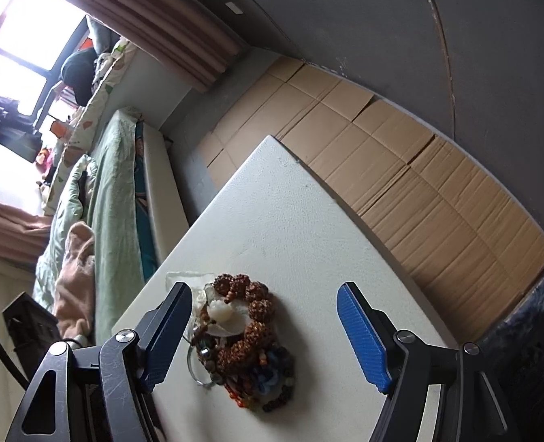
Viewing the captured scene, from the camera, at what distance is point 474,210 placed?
438 mm

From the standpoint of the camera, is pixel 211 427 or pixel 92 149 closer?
pixel 211 427

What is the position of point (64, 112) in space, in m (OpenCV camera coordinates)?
(-1.967, -1.044, 1.590)

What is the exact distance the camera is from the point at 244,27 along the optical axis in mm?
1048

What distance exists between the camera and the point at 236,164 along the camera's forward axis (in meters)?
1.018

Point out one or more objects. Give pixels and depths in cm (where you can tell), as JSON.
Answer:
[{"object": "brown seed bracelet", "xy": [258, 308]}, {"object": "white stone", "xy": [222, 314], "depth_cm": 17.6}]

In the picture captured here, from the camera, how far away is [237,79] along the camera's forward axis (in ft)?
4.212

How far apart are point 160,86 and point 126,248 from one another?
1262 mm

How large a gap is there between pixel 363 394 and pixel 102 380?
0.147 metres

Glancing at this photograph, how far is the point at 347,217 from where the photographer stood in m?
0.171

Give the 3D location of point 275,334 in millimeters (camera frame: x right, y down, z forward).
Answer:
(3, 87, 179)

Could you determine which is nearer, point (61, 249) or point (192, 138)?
point (61, 249)

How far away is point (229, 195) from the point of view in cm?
26.2

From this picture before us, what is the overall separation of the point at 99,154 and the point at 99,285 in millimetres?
876

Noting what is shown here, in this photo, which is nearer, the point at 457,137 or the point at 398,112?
the point at 457,137

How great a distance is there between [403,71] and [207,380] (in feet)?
2.287

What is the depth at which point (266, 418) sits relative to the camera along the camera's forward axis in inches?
6.17

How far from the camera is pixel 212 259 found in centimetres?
25.0
